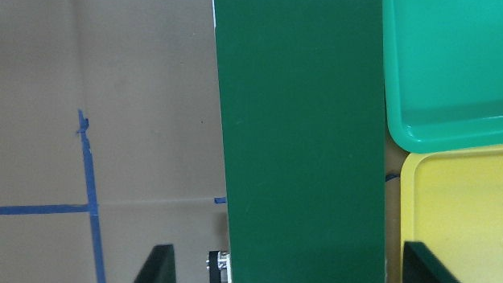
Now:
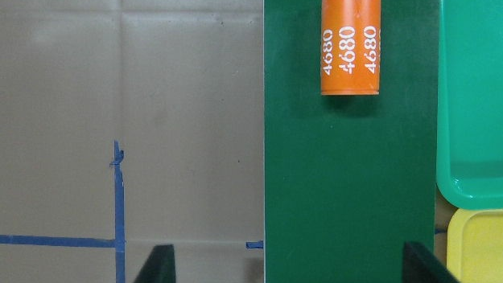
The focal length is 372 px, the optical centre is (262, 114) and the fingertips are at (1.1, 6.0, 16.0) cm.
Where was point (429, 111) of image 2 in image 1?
[375, 66]
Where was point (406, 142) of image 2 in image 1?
[355, 95]
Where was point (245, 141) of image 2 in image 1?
[206, 102]
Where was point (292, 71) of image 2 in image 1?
[244, 32]
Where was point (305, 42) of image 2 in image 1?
[255, 2]
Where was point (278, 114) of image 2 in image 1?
[232, 75]
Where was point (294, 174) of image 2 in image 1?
[250, 132]
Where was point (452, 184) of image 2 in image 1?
[403, 130]
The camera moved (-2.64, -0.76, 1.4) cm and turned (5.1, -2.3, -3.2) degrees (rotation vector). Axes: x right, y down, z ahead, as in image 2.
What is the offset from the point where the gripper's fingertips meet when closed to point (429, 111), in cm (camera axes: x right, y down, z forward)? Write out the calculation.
Same point in image 1: (375, 66)
Lens distortion: small
Without the rotation = (375, 66) rotated by (-5.1, 2.3, 3.2) degrees = (392, 106)
Disparity in x = 392 - 429 = -37 px
Pixels from centre = 392 - 262 = 130 px
Depth = (focal length * move right - pixels from centre * move ahead) / disparity = (372 * (-2.64) - 130 * 1.4) / (-37) = (-982.08 - 182) / (-37) = -1164.08 / (-37) = 31.5 cm
Right of the camera = (x - centre x) * depth / focal length = (429 - 262) * 31.5 / 372 = 14.1 cm
Down from the camera = (y - centre y) * depth / focal length = (111 - 114) * 31.5 / 372 = -0.3 cm
From the fingertips = (right, down, depth) - fingertips = (14.1, -0.3, 31.5) - (1.1, 6.0, 16.0) = (13.0, -6.3, 15.5) cm
If I closed now, would that point be between the fingertips? no
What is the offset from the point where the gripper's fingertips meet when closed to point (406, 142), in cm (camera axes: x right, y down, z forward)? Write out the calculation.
Same point in image 1: (355, 95)
Lens distortion: small
Without the rotation = (355, 95) rotated by (-5.1, 2.3, 3.2) degrees = (371, 134)
Disparity in x = 371 - 406 = -35 px
Pixels from centre = 371 - 262 = 109 px
Depth = (focal length * move right - pixels from centre * move ahead) / disparity = (372 * (-2.64) - 109 * 1.4) / (-35) = (-982.08 - 152.6) / (-35) = -1134.68 / (-35) = 32.4 cm
Right of the camera = (x - centre x) * depth / focal length = (406 - 262) * 32.4 / 372 = 12.5 cm
Down from the camera = (y - centre y) * depth / focal length = (142 - 114) * 32.4 / 372 = 2.4 cm
From the fingertips = (right, down, depth) - fingertips = (12.5, 2.4, 32.4) - (1.1, 6.0, 16.0) = (11.4, -3.6, 16.4) cm
If I closed now, would that point be between the fingertips? no
